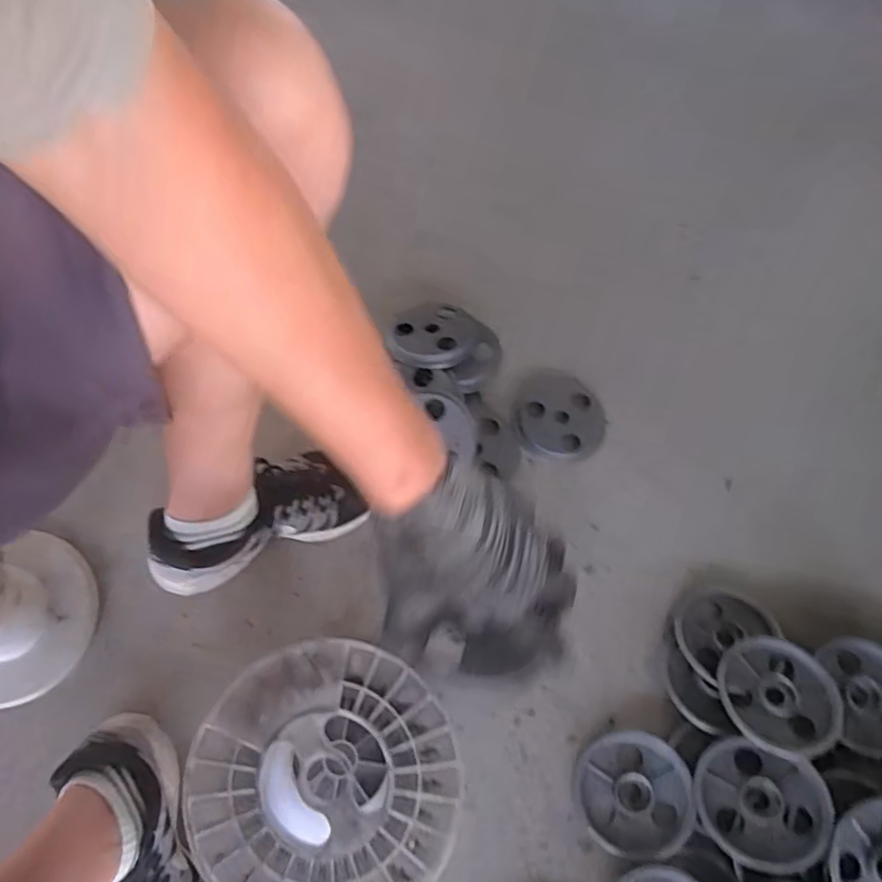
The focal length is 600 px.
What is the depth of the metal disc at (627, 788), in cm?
64.9
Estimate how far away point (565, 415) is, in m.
0.79
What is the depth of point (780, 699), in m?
0.63
